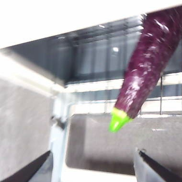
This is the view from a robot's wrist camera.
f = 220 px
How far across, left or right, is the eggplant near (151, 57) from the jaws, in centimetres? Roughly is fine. 6 cm to the right
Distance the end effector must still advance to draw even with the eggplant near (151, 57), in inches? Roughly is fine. About 4 in
